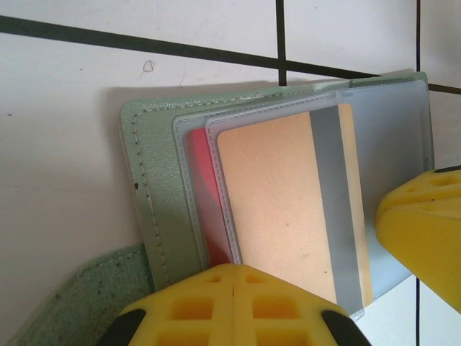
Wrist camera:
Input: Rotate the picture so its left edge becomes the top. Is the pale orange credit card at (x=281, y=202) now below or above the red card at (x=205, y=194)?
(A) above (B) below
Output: B
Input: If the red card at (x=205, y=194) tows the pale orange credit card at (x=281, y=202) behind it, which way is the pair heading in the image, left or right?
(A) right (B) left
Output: B
